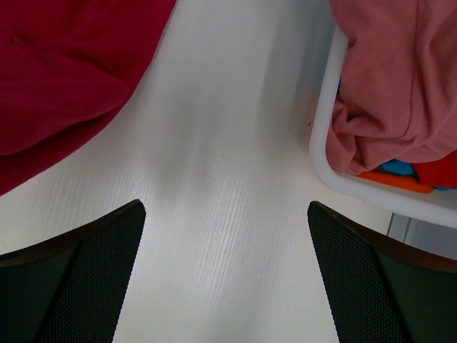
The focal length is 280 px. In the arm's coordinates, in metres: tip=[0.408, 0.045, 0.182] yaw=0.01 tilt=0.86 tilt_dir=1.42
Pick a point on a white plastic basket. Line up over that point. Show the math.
White plastic basket: pixel (435, 207)
Going straight down, the gripper lands at: (200, 182)
Gap right in the image ~ 0.208 m
Gap up in the image ~ -0.018 m
Image right, in the arm's axes = (cos(yaw), sin(yaw)) = (cos(0.01), sin(0.01)) = (1.000, 0.010)
Image up, in the arm's axes = (-sin(yaw), cos(yaw)) = (-0.010, 1.000)
Move = gap right * image right + gap up * image up = 0.208 * (1.000, 0.010) + (-0.018) * (-0.010, 1.000) = (0.208, -0.016) m
Goal = tip + move = (0.408, 0.045) + (0.208, -0.016) = (0.616, 0.029) m
Length of the move = sqrt(0.208**2 + (-0.016)**2) = 0.209 m
Lined up before the move (within 0.02 m)? 0.209 >= 0.02, so no
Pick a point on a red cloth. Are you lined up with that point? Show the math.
Red cloth: pixel (76, 56)
Going straight down, the gripper lands at: (200, 182)
Gap right in the image ~ -0.121 m
Gap up in the image ~ 0.122 m
Image right, in the arm's axes = (cos(yaw), sin(yaw)) = (cos(0.01), sin(0.01)) = (1.000, 0.010)
Image up, in the arm's axes = (-sin(yaw), cos(yaw)) = (-0.010, 1.000)
Move = gap right * image right + gap up * image up = -0.121 * (1.000, 0.010) + 0.122 * (-0.010, 1.000) = (-0.122, 0.121) m
Goal = tip + move = (0.408, 0.045) + (-0.122, 0.121) = (0.286, 0.166) m
Length of the move = sqrt((-0.122)**2 + 0.121**2) = 0.172 m
Lined up (within 0.02 m)? 0.172 >= 0.02, so no
